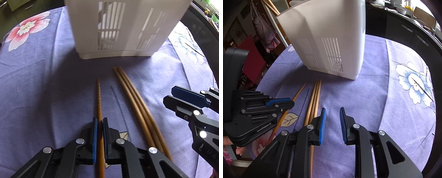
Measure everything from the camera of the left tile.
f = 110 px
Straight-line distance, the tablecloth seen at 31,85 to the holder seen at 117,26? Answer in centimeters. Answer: Roughly 14.7 cm in a straight line.
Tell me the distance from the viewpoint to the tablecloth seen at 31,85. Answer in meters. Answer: Depth: 0.131 m.
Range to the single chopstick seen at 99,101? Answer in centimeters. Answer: Close to 13.4 cm.
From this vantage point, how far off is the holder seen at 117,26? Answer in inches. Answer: I'd say 4.0 in.
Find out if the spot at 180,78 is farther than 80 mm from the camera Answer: yes
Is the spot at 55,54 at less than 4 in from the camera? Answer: no
